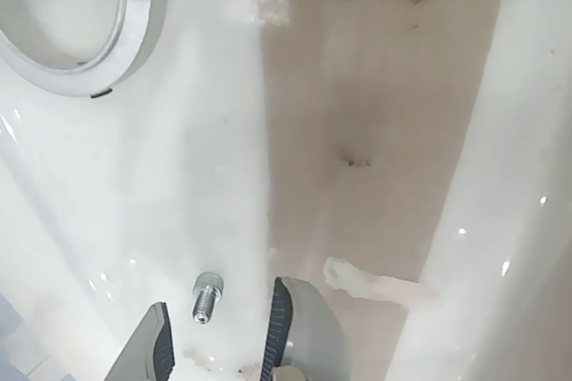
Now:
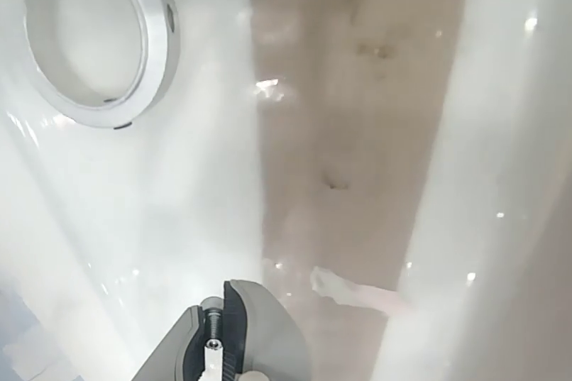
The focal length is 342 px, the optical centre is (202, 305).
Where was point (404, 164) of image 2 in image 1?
[437, 135]
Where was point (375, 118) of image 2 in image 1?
[404, 78]
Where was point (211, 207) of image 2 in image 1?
[209, 190]
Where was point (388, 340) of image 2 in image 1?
[407, 336]
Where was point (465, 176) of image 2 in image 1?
[507, 149]
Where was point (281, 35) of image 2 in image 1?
out of view
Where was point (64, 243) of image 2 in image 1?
[44, 235]
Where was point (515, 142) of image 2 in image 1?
[565, 109]
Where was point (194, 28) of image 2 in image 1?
out of view
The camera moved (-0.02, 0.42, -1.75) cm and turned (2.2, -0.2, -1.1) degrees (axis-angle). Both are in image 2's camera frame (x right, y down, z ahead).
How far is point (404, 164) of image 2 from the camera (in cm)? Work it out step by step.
Same point in image 1: (437, 135)
Lens distortion: small
With the camera's turn undone = (437, 135) rotated by (-2.2, 0.2, 1.1) degrees = (438, 155)
Disparity in x = 438 - 404 = 34 px
Pixels from centre = 438 - 202 = 236 px
Depth = (focal length * move right - pixels from centre * move ahead) / disparity = (342 * (-0.02) - 236 * (-1.75)) / 34 = (-6.84 - (-413)) / 34 = 406.16 / 34 = 11.9 cm
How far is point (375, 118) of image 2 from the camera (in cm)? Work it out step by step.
Same point in image 1: (404, 78)
Lens distortion: too large to triangulate
Depth by eye ≈ 10.8 cm
